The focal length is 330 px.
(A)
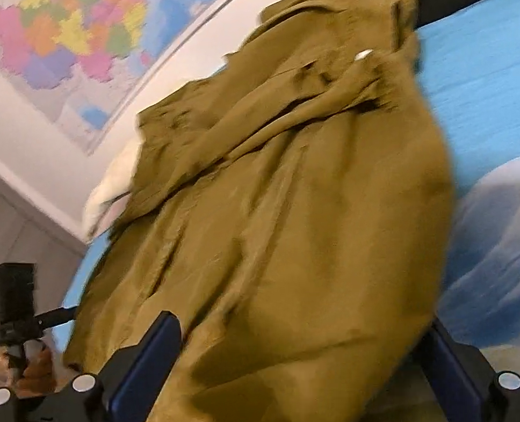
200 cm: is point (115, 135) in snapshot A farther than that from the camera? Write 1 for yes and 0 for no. 0
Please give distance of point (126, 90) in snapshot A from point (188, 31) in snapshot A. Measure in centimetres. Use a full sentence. The actual distance between point (126, 90) in snapshot A and point (188, 31) in snapshot A is close to 24.9 cm.
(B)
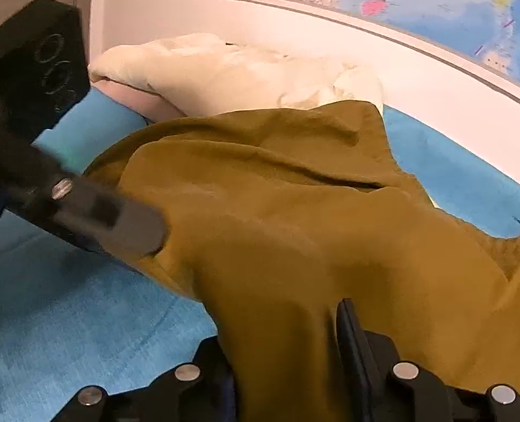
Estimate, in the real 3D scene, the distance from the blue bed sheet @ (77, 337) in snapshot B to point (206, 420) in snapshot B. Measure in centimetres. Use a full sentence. The straight-line distance between the blue bed sheet @ (77, 337) in snapshot B and point (206, 420) in snapshot B is 14.7 cm.
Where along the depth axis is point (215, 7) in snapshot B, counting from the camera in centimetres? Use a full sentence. From where the picture was taken, point (215, 7) in snapshot B is about 64.1 cm away.
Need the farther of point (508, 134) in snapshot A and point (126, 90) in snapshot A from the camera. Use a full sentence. Between point (508, 134) in snapshot A and point (126, 90) in snapshot A, the more distant from the lens is point (126, 90) in snapshot A.
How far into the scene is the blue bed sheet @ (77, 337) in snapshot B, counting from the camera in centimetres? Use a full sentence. Judging by eye, the blue bed sheet @ (77, 337) in snapshot B is 16.9 cm from the camera.
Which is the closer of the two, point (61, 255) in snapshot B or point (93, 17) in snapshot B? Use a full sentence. From the camera's viewpoint, the closer of point (61, 255) in snapshot B and point (93, 17) in snapshot B is point (61, 255) in snapshot B.
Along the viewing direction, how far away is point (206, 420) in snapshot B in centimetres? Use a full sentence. The camera sees point (206, 420) in snapshot B at a depth of 6.4 cm.
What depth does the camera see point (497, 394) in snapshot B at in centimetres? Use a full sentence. The camera is separated from point (497, 394) in snapshot B by 5.5 cm.
